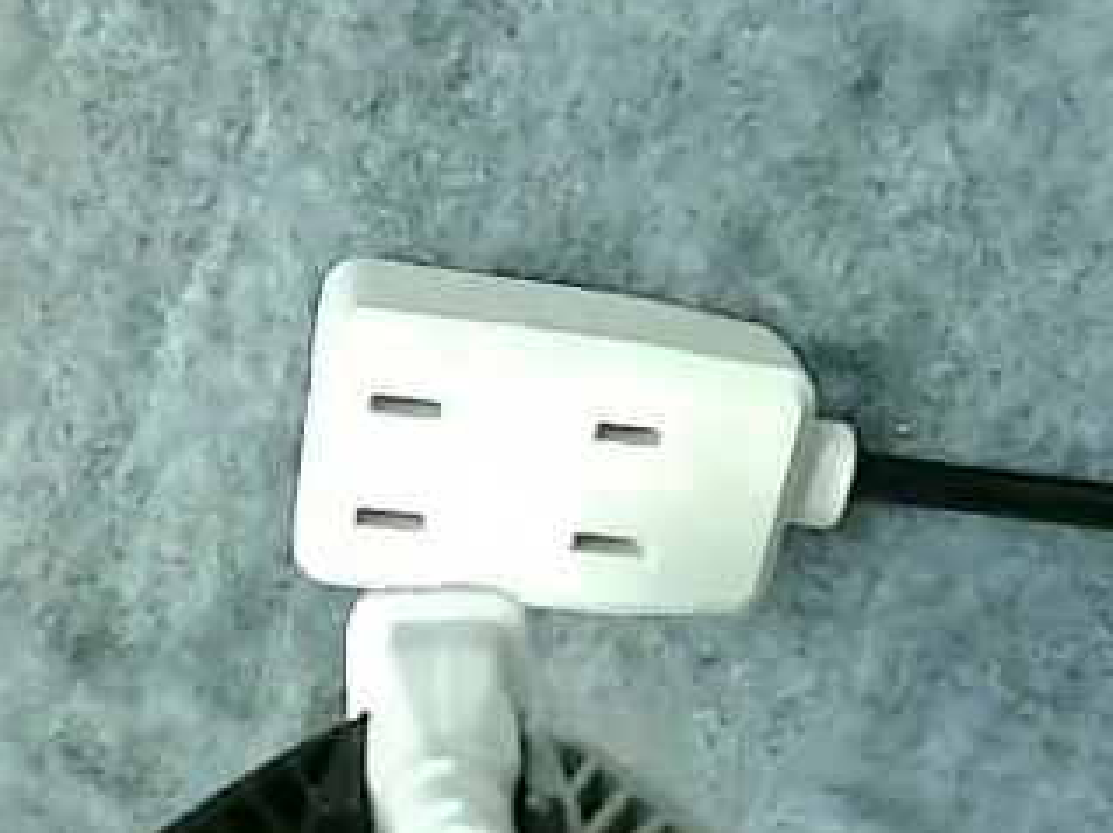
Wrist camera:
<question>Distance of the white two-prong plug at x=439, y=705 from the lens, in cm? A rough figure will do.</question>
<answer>13 cm</answer>
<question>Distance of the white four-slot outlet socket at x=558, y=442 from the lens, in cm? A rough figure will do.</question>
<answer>15 cm</answer>
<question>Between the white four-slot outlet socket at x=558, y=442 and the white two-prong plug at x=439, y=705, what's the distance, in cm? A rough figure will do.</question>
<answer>3 cm</answer>
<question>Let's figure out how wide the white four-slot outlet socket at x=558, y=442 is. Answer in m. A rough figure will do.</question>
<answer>0.03 m</answer>
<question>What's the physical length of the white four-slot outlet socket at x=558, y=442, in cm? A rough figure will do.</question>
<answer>6 cm</answer>
